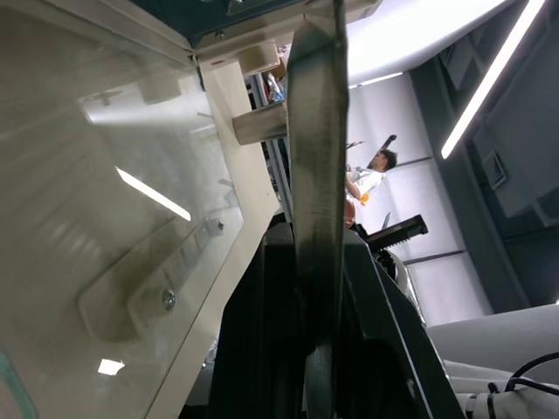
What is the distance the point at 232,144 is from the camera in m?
0.473

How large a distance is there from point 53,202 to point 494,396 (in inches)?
15.65

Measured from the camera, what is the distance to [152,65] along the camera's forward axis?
0.231 m

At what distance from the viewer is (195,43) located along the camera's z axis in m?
0.293

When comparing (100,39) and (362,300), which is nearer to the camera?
(362,300)

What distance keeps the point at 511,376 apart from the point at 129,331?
393 mm

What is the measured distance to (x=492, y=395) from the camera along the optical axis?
328mm

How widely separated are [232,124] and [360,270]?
0.472 metres

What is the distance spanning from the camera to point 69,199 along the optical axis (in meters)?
0.148

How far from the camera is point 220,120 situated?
407 mm

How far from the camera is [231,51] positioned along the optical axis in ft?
1.021

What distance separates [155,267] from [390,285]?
15.8 cm

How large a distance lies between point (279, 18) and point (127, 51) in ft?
0.456

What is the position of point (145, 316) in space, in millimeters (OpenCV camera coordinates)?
(-69, 55, 179)

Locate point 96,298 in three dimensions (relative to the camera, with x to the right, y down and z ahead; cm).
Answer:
(-8.0, 3.9, 15.1)

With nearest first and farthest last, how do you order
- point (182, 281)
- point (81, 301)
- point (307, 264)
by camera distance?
point (307, 264) < point (81, 301) < point (182, 281)

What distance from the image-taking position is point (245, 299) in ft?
0.218

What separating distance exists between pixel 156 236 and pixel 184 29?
179 mm

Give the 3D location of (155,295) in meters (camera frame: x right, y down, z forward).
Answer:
(-0.068, 0.047, 0.189)

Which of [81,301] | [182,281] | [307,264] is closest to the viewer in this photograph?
[307,264]

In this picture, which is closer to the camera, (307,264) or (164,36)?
(307,264)

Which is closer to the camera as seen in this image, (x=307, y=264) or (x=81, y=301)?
(x=307, y=264)

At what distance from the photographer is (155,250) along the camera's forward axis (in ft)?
0.652
